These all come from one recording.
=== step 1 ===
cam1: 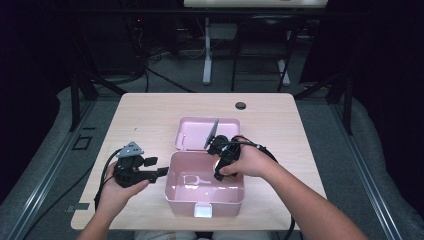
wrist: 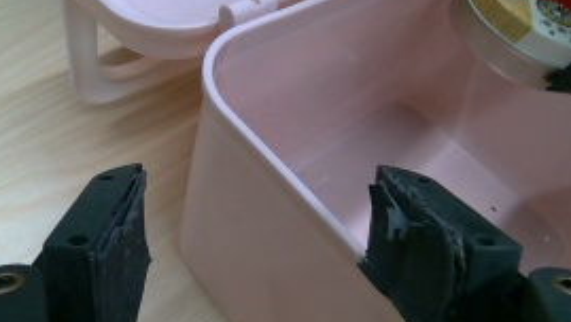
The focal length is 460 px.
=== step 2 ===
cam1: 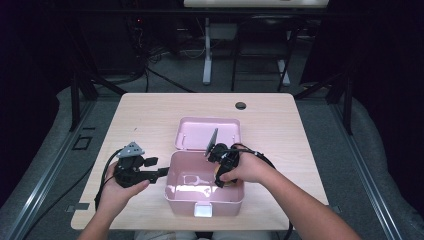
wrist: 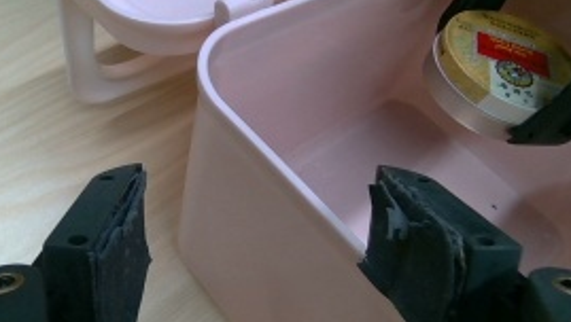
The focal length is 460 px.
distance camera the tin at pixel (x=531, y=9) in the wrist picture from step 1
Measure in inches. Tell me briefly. Its depth is about 8.0 inches.
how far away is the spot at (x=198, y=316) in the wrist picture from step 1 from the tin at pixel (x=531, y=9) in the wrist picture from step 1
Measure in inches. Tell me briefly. It comes to 7.8 inches.
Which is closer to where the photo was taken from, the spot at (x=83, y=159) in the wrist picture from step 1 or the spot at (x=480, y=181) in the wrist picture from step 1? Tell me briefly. The closer one is the spot at (x=83, y=159) in the wrist picture from step 1.
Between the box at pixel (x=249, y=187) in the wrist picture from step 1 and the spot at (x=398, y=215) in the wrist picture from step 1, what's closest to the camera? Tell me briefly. The spot at (x=398, y=215) in the wrist picture from step 1 is nearer the lens.
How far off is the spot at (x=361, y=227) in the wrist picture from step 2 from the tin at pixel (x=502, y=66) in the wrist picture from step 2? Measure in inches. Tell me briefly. Roughly 4.2 inches.
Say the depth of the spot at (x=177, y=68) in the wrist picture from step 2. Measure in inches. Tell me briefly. That's 11.8 inches.
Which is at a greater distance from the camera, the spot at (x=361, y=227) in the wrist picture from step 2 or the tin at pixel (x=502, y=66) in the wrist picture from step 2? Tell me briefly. The spot at (x=361, y=227) in the wrist picture from step 2, by depth.
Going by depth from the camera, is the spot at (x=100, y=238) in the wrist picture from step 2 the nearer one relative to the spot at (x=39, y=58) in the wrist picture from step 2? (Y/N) Y
